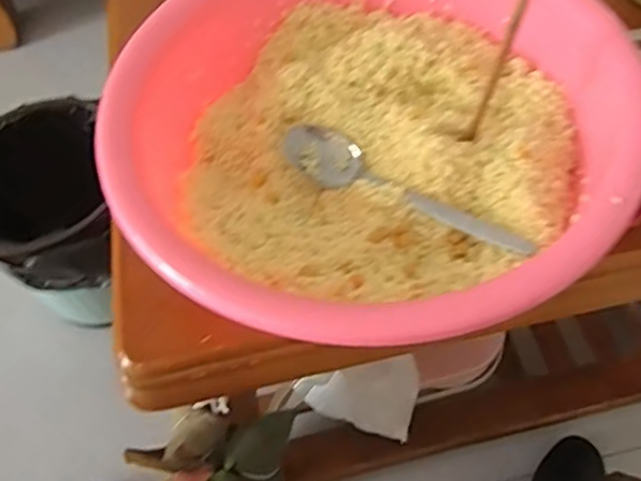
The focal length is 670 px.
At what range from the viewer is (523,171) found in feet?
1.425

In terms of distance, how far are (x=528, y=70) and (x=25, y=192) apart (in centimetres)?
63.6

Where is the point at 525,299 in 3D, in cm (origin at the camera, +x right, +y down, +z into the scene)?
(10.8, 3.1, 34.8)

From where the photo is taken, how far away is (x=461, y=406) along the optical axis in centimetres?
79.0

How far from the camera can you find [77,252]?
30.06 inches

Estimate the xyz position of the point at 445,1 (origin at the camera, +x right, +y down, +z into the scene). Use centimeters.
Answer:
(10.4, -19.9, 54.1)

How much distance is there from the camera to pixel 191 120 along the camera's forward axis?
0.521m

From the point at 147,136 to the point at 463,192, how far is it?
227 mm

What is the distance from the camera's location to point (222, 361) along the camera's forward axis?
0.472 metres

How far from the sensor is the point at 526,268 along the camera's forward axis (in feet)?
1.162

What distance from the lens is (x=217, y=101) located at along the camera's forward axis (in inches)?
21.12

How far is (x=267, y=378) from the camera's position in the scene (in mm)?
488

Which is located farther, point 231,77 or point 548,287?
point 231,77

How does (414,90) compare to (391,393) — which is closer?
(414,90)

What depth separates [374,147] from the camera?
1.568 feet

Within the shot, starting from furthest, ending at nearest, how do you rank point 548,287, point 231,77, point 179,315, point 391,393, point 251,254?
point 391,393 > point 231,77 > point 179,315 > point 251,254 > point 548,287

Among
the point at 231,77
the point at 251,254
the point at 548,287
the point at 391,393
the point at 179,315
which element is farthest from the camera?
the point at 391,393

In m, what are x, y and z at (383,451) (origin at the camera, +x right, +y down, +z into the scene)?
(0.073, 0.242, 0.776)

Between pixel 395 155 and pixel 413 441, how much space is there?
1.392 feet

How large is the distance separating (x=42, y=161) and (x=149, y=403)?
0.475 meters

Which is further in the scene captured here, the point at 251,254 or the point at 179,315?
the point at 179,315

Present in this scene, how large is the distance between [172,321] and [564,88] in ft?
1.094

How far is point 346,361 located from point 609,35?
0.969ft
